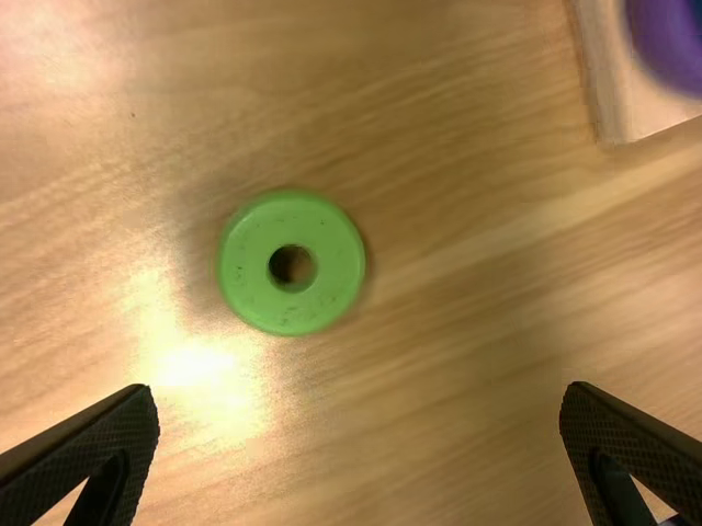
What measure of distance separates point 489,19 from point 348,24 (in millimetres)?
55

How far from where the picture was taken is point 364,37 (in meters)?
0.16

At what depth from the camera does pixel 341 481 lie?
0.617 ft

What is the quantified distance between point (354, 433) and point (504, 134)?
0.14 metres

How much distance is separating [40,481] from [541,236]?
0.591 ft

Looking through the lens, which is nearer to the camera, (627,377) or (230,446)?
(230,446)

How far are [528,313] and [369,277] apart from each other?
0.245ft

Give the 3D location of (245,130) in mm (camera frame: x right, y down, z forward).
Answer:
(-40, -47, 155)

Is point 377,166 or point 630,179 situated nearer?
point 377,166

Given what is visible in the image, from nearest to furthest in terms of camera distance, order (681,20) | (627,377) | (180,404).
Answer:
(681,20) < (180,404) < (627,377)

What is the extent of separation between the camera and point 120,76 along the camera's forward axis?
0.14 meters

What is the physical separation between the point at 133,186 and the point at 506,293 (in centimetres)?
15.3

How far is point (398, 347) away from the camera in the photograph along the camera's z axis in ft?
0.59

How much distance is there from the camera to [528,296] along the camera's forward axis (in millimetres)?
187

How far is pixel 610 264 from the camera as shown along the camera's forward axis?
0.19 m

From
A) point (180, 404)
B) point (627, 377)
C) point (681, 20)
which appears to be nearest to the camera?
point (681, 20)

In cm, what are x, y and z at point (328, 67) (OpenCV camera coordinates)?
(-1.0, -7.1, 15.6)

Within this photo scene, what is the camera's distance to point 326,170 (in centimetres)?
16.2

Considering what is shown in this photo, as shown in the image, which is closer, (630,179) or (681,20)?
(681,20)

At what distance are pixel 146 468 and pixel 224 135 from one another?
0.11m

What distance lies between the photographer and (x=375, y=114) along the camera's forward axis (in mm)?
162

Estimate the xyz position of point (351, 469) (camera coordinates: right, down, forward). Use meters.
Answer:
(-0.001, 0.092, 0.188)

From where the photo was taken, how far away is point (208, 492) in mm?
178
